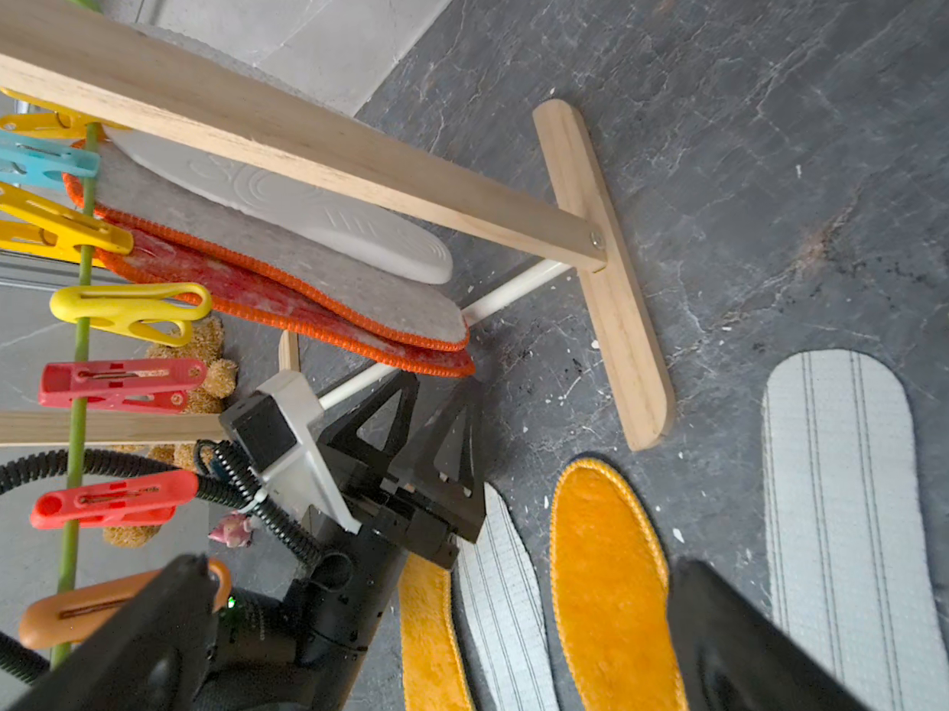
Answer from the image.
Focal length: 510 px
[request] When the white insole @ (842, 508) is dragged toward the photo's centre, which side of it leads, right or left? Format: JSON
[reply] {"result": "left"}
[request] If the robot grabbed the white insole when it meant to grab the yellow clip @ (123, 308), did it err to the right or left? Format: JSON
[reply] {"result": "right"}
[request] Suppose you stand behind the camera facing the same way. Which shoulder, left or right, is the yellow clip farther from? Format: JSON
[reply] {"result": "right"}
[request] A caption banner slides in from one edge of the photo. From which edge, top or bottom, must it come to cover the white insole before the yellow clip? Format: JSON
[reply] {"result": "bottom"}
